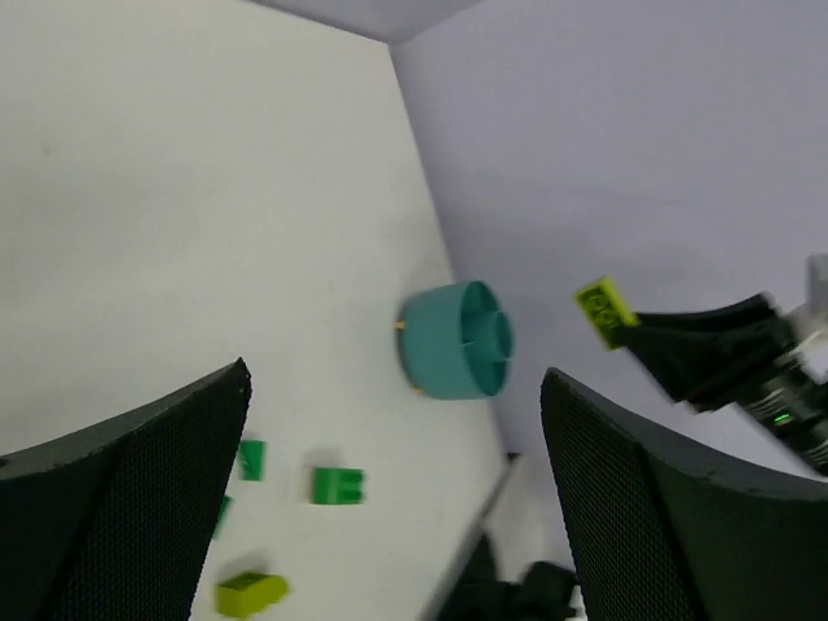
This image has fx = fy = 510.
[request] Picture a shutter sliding down over the image from the top. Which gets covered first: the held lime brick located at 604,309 or the green brick located at 338,487?
[reply] the held lime brick
[request] Should a gripper that must stay clear of the green brick located at 338,487 avoid moving left from the held lime brick located at 604,309, as seen by the camera?
[reply] yes
[request] If this photo were flipped upside down, would the held lime brick located at 604,309 appear above the green brick located at 338,487?
[reply] no
[request] Knock the green brick located at 338,487 into the held lime brick located at 604,309: which way does the held lime brick located at 604,309 go on camera, left or right?
[reply] right
